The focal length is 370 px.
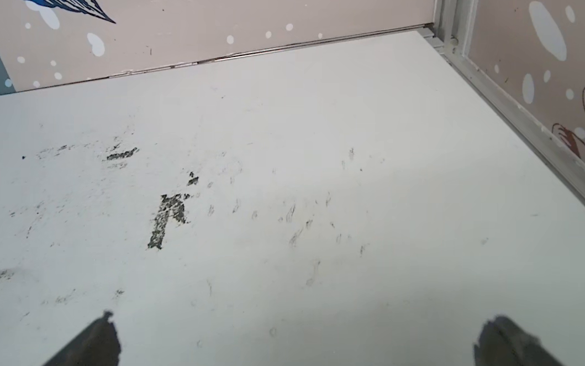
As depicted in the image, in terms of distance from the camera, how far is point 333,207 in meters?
0.27

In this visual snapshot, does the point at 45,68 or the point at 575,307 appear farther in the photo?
the point at 45,68

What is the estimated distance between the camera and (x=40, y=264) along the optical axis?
0.869 ft

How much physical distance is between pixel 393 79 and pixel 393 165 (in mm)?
120

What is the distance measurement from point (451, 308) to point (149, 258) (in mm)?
188

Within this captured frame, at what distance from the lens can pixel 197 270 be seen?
0.25 metres

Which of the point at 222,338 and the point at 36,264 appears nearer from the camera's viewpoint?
the point at 222,338

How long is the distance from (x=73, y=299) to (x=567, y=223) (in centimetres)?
31.3

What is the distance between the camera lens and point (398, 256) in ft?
0.79

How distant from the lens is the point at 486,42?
42.7 cm

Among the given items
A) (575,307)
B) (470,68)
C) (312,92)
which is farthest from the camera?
(470,68)

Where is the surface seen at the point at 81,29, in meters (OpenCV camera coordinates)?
(-0.255, -0.175, 0.437)

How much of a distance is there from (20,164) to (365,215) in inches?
11.97

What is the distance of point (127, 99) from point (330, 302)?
11.77 inches

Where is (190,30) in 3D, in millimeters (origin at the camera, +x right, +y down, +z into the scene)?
(-129, -181, 454)

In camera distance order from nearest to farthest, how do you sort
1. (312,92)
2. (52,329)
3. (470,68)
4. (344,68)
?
(52,329), (312,92), (344,68), (470,68)

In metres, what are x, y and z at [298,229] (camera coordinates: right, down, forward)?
(0.004, 0.028, 0.262)

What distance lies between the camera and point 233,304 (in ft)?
0.76

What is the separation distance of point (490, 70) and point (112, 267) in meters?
0.44

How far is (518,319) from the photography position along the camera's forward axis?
208 millimetres

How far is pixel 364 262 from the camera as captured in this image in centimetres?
24.0

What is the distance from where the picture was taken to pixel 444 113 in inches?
12.91

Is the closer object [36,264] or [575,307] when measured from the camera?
[575,307]
